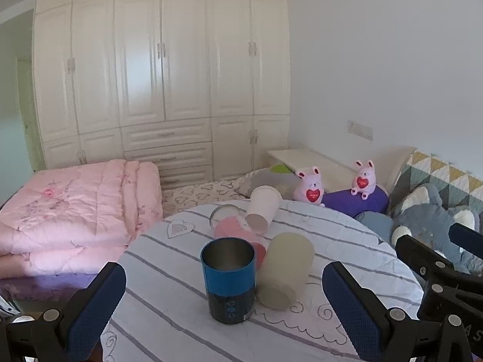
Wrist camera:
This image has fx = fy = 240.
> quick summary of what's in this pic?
A bedroom seen from between black gripper fingers, with several cups on a striped white cloth, pink bedding, white wardrobes and some plush toys.
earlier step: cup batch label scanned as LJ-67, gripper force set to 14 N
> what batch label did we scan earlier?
The batch label scanned was LJ-67.
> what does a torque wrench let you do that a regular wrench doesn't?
It lets you tighten a fastener to a specific torque.
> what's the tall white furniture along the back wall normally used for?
storing clothes and bedding
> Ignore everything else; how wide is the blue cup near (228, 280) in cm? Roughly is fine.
6 centimetres.
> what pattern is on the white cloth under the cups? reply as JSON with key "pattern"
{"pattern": "stripes"}
